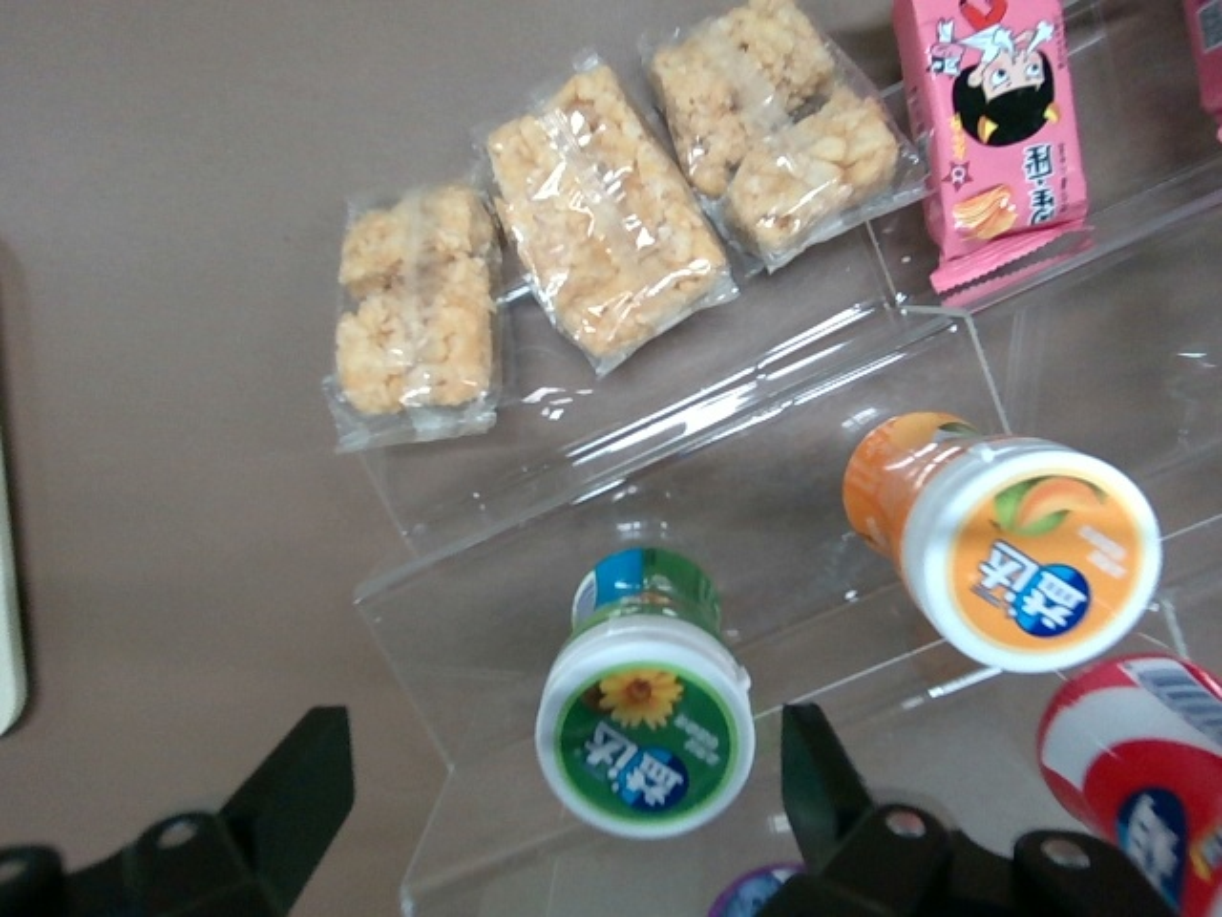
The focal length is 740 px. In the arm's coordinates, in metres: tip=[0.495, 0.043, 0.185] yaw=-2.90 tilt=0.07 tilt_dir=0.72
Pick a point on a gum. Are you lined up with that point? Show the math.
Gum: pixel (646, 713)
Spot straight below the gripper: (587, 658)
Gap right in the image ≈ 0.014 m
Gap up in the image ≈ -0.013 m
Image right, in the arm's axes = (cos(yaw), sin(yaw)) = (cos(-2.90), sin(-2.90)) = (-0.971, -0.239)
Image up, in the arm's axes = (-sin(yaw), cos(yaw)) = (0.239, -0.971)
Move = gap right × image right + gap up × image up = 0.014 × (-0.971, -0.239) + (-0.013) × (0.239, -0.971) = (-0.017, 0.009) m
Goal = tip + move = (0.495, 0.043) + (-0.017, 0.009) = (0.478, 0.052) m
Length of the move = √((-0.017)² + 0.009²) = 0.019 m
Lined up (within 0.02 m)? 0.019 < 0.02, so yes
